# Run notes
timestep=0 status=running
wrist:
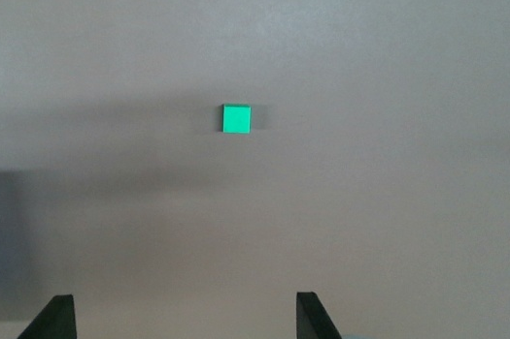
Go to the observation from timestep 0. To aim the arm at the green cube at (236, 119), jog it 4.8 cm right and 7.7 cm up.
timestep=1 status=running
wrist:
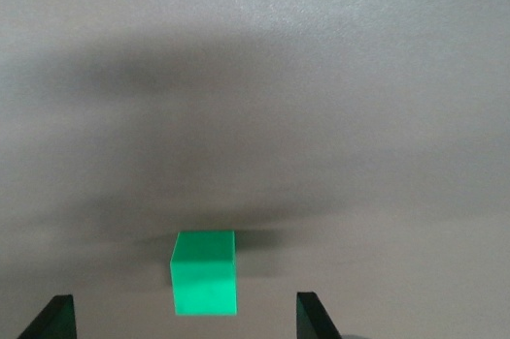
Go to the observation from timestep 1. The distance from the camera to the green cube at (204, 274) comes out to 21.0 cm.
